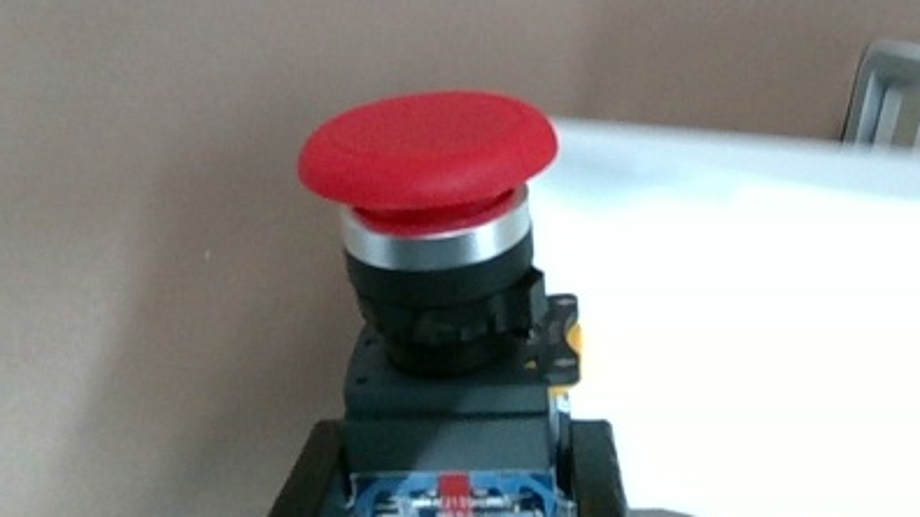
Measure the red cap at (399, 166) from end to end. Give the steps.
Real span ≈ 4.0 cm
Endpoints: (304, 180), (555, 144)
Apparent span = √((555 - 304)² + (180 - 144)²) = 254 px
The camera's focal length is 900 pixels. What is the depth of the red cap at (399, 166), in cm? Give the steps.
Depth = focal length × real span / apparent span = 900 × 4.0 / 254 = 14.2 cm
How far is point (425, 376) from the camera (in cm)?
14.6
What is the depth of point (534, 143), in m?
0.144
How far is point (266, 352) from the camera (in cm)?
40.5
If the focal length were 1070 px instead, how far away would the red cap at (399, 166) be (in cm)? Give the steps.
Depth = focal length × real span / apparent span = 1070 × 4.0 / 254 = 16.9 cm
